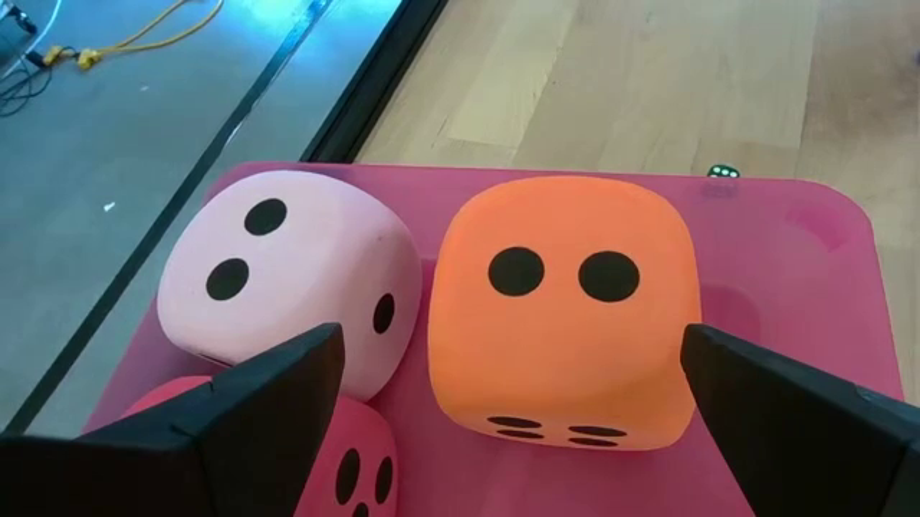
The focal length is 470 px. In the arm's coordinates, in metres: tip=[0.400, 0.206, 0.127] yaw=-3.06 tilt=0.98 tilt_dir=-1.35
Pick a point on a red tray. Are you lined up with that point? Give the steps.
Red tray: at (805, 259)
Going straight down, the gripper lands at: (519, 380)
Gap right in the picture ≈ 0.120 m
Gap up in the picture ≈ 0.065 m
Picture right, in the arm's axes = (cos(yaw), sin(yaw)) = (cos(-3.06), sin(-3.06)) = (-0.997, -0.082)
Picture up, in the arm's axes = (-sin(yaw), cos(yaw)) = (0.082, -0.997)
Move = gap right · picture right + gap up · picture up = 0.120 · (-0.997, -0.082) + 0.065 · (0.082, -0.997) = (-0.114, -0.075) m
Goal = tip + move = (0.400, 0.206) + (-0.114, -0.075) = (0.286, 0.131) m
Distance to move = √((-0.114)² + (-0.075)²) = 0.136 m
Lined up (within 0.02 m)? 0.136 ≥ 0.02, so no
